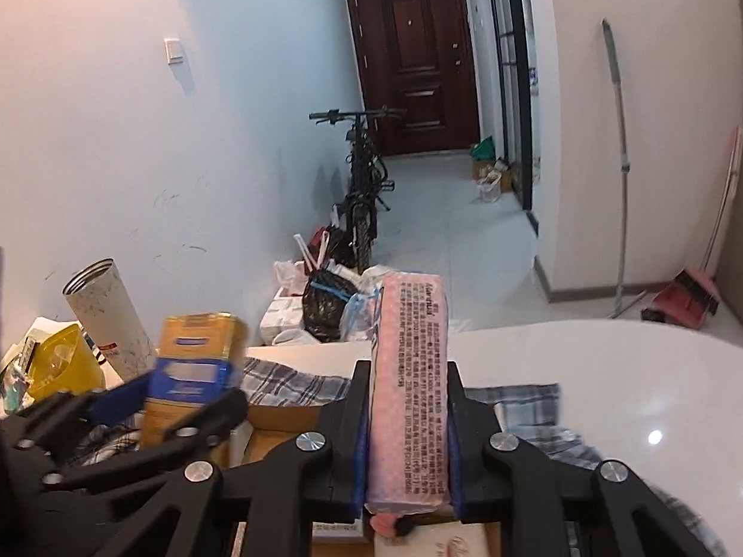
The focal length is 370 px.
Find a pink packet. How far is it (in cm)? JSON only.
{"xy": [409, 392], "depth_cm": 9.7}
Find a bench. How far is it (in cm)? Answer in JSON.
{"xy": [670, 386], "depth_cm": 29.4}
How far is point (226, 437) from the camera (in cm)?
13.6
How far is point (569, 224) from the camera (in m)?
1.328
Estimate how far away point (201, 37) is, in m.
1.010
